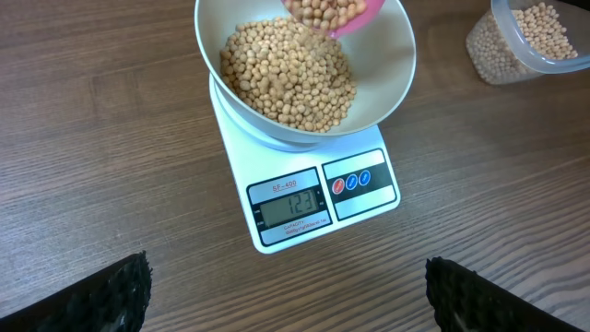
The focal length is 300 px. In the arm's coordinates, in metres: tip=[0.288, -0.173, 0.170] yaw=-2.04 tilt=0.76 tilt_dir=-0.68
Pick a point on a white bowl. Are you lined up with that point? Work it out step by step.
White bowl: pixel (380, 46)
Spot straight below the gripper: (253, 260)
Offset right in the picture ~ 0.098 m
Offset up in the picture ~ 0.183 m
Picture right, in the arm's axes = (cos(yaw), sin(yaw)) = (cos(-2.04), sin(-2.04)) = (-0.452, -0.892)
Picture up, in the arm's axes = (-sin(yaw), cos(yaw)) = (0.892, -0.452)
Move = offset right * picture right + offset up * picture up = 0.098 * (-0.452, -0.892) + 0.183 * (0.892, -0.452) = (0.119, -0.170) m
New position = tip + move = (0.288, -0.173) + (0.119, -0.170) = (0.407, -0.343) m
Distance to move = sqrt(0.119**2 + (-0.170)**2) = 0.208 m
Lined up (within 0.02 m)? 0.208 >= 0.02, so no
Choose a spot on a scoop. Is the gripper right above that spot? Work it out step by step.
Scoop: pixel (363, 18)
Spot straight below the gripper: (253, 260)
Offset right in the picture ~ 0.051 m
Offset up in the picture ~ 0.146 m
Picture right, in the arm's axes = (cos(yaw), sin(yaw)) = (cos(-2.04), sin(-2.04)) = (-0.452, -0.892)
Picture up, in the arm's axes = (-sin(yaw), cos(yaw)) = (0.892, -0.452)
Move = offset right * picture right + offset up * picture up = 0.051 * (-0.452, -0.892) + 0.146 * (0.892, -0.452) = (0.107, -0.111) m
New position = tip + move = (0.288, -0.173) + (0.107, -0.111) = (0.395, -0.284) m
Distance to move = sqrt(0.107**2 + (-0.111)**2) = 0.154 m
Lined up (within 0.02 m)? 0.154 >= 0.02, so no
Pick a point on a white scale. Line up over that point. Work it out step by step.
White scale: pixel (310, 192)
Spot straight below the gripper: (253, 260)
Offset right in the picture ~ 0.047 m
Offset up in the picture ~ 0.060 m
Picture right, in the arm's axes = (cos(yaw), sin(yaw)) = (cos(-2.04), sin(-2.04)) = (-0.452, -0.892)
Picture up, in the arm's axes = (-sin(yaw), cos(yaw)) = (0.892, -0.452)
Move = offset right * picture right + offset up * picture up = 0.047 * (-0.452, -0.892) + 0.060 * (0.892, -0.452) = (0.032, -0.069) m
New position = tip + move = (0.288, -0.173) + (0.032, -0.069) = (0.320, -0.242) m
Distance to move = sqrt(0.032**2 + (-0.069)**2) = 0.076 m
Lined up before moving (within 0.02 m)? 0.076 >= 0.02, so no
